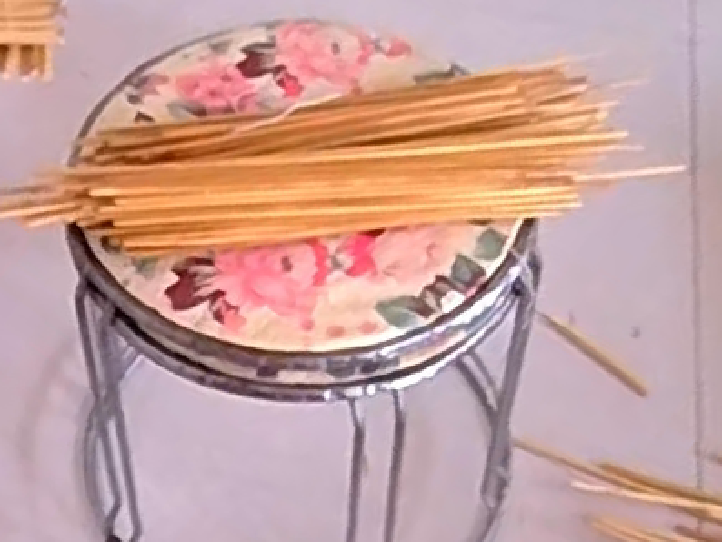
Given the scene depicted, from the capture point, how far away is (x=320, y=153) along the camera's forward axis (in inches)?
25.44

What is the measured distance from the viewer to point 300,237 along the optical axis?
2.077 feet

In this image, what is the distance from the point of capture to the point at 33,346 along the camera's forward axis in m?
1.00

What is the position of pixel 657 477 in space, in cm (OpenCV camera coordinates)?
(25.1, 17.5, 92.4)

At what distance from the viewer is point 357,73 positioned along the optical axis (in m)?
0.74

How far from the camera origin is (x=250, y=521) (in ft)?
2.89

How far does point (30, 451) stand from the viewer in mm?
912

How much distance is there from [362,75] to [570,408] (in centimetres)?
38.6

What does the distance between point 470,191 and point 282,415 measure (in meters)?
0.33

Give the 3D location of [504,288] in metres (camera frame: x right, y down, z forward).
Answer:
(0.082, 0.011, 0.637)

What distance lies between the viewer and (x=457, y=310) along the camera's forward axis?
0.62m

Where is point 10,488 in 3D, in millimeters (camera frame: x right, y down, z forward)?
(-295, 183, 907)

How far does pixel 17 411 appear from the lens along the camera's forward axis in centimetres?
95.4

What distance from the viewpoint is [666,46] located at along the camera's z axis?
1279 mm
